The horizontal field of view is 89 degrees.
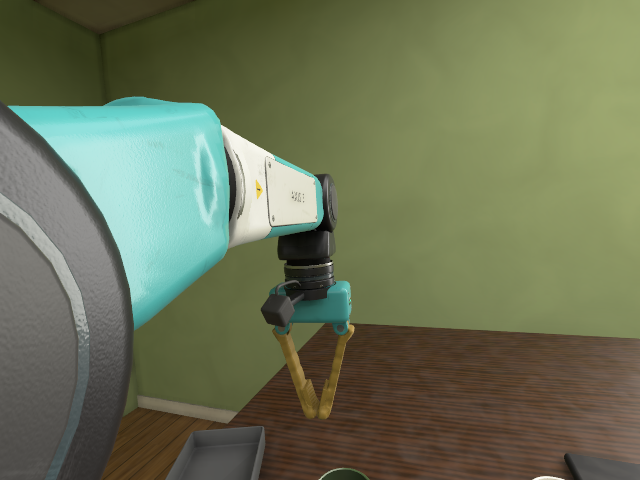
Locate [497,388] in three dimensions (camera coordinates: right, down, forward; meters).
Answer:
(0.450, 0.377, 0.823)

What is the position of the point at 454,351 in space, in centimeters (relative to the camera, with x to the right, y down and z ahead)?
(43.5, 36.1, 105.0)

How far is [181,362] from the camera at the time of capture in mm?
2275

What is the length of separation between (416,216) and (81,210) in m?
1.69

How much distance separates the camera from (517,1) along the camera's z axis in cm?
142.9

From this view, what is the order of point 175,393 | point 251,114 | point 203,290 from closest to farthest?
1. point 251,114
2. point 203,290
3. point 175,393

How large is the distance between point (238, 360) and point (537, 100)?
2.16 meters

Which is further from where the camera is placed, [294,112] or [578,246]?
[294,112]

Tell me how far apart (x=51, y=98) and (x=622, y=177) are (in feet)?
9.89

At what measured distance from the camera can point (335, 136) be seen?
5.771 ft

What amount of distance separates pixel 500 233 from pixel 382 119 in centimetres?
80.5

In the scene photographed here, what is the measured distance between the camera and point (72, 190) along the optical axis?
0.06m

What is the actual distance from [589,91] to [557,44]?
245 mm

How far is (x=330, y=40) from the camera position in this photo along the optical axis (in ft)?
5.65

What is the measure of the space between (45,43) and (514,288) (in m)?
2.95

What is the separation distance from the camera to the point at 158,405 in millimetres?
2372

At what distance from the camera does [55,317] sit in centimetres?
5.5

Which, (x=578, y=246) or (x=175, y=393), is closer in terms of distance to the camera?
(x=578, y=246)

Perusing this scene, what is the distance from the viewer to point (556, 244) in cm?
146.3

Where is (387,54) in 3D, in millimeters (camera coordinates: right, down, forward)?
(340, -933, 1631)

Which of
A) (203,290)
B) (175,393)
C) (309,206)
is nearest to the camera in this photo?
(309,206)

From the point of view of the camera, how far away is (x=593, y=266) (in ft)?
4.67

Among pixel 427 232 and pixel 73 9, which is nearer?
pixel 427 232
